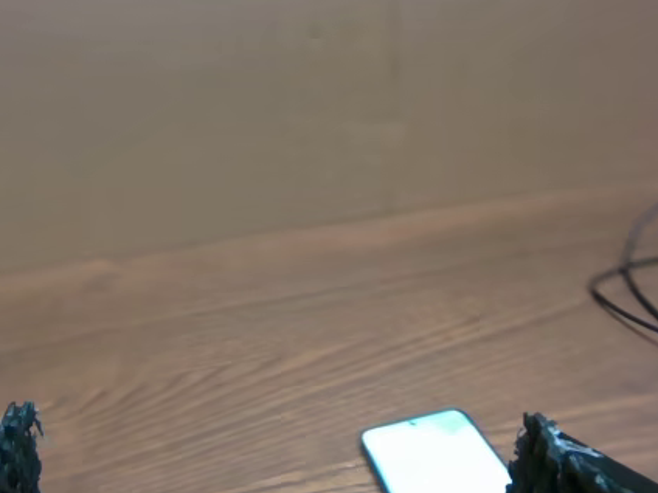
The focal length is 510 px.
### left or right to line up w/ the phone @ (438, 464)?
Right, judging by the image.

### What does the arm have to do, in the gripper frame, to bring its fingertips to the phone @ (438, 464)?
Go 3.8 inches right, 6.8 inches down and 6.1 inches forward.

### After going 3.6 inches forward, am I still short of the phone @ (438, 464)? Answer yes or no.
Yes

